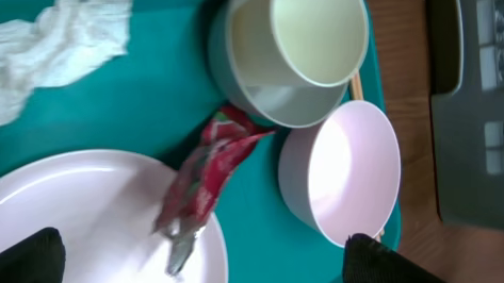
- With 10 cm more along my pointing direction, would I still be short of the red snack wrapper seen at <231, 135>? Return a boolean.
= True
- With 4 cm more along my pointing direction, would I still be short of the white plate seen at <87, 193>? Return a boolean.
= True
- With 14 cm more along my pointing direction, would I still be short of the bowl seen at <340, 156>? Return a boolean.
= True
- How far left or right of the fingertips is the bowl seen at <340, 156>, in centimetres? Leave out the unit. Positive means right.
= 12.9
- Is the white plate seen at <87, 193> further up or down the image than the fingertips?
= Up
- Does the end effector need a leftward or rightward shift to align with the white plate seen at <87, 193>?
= left
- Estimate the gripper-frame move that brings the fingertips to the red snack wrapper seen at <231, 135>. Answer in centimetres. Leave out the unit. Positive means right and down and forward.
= 1.8, 4.0, 14.0
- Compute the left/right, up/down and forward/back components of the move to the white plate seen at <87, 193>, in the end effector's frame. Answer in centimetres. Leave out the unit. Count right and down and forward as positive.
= -7.1, 5.8, 10.0
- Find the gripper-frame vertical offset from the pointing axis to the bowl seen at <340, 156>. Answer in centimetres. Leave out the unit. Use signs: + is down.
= 10.1
